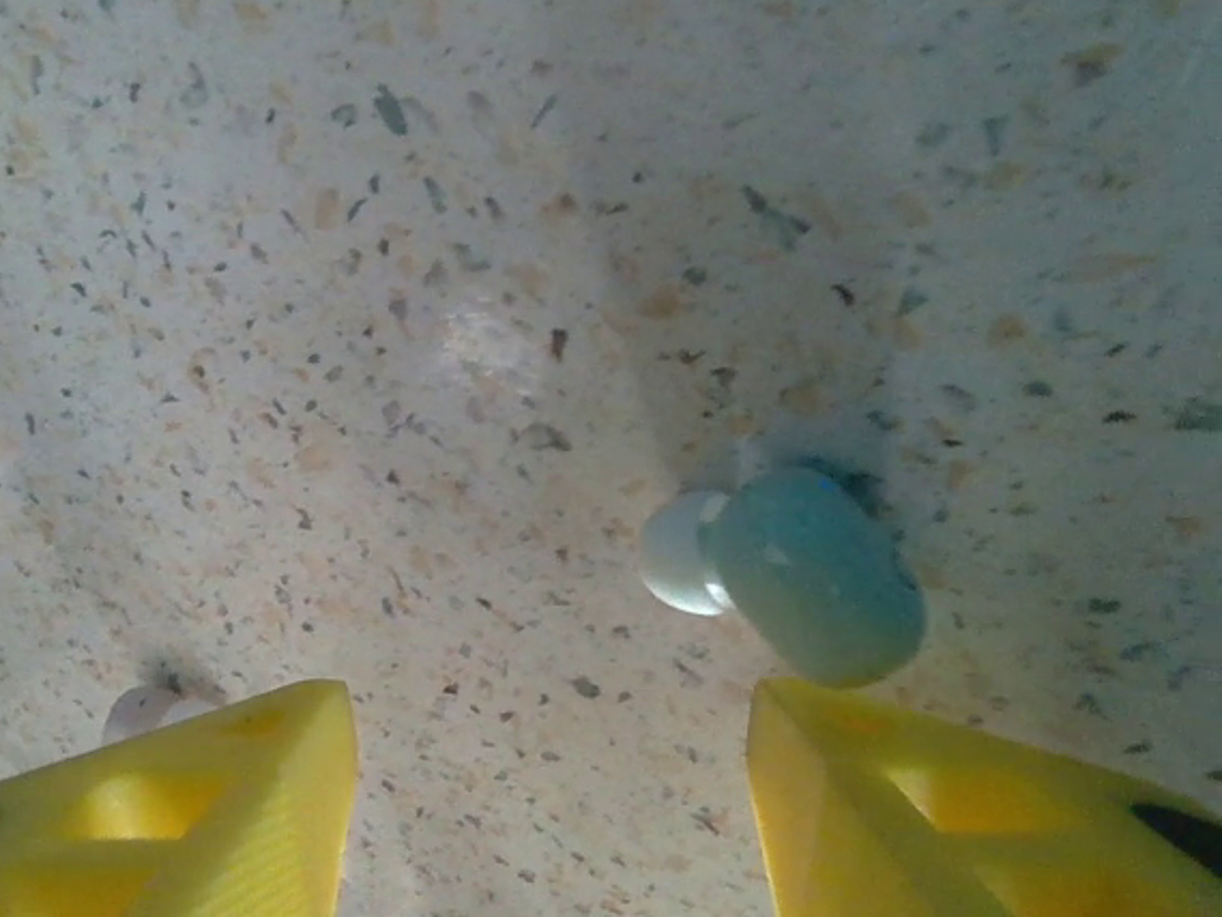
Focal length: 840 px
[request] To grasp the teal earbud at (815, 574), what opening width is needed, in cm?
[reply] Around 1.7cm, I'd say.
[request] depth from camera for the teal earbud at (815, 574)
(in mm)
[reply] Close to 77mm.
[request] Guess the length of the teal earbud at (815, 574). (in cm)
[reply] Around 2.7cm, longest side.
